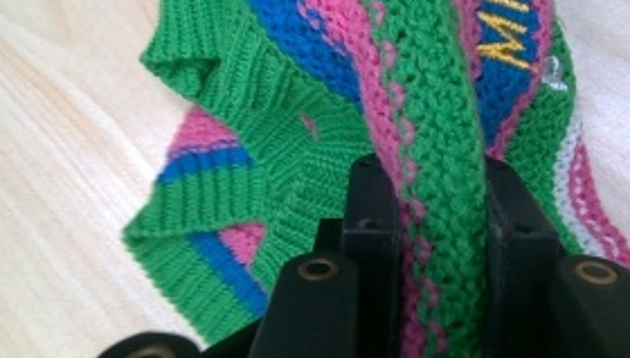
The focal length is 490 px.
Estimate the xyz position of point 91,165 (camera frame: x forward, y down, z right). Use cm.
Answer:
(17.3, -0.5, -7.3)

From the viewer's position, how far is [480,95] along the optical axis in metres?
0.092

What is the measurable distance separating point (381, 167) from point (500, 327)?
0.034m

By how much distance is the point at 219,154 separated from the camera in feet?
0.447

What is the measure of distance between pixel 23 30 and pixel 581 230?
0.651 feet

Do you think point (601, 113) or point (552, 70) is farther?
point (601, 113)

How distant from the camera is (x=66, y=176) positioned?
0.176m

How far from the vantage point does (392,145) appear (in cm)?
8.1

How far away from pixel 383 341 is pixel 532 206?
31mm

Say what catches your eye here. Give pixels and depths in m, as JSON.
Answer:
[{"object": "sweater", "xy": [354, 30], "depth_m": 0.084}]

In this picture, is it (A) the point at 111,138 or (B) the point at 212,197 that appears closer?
(B) the point at 212,197

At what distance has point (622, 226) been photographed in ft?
0.371

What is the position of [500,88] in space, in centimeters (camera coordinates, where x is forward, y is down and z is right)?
(9.2, -1.8, 3.7)

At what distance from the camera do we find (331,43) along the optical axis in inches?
3.57

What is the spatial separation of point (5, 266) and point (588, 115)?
0.190m

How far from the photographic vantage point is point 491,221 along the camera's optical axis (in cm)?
7.4

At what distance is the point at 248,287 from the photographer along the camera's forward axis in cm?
13.0
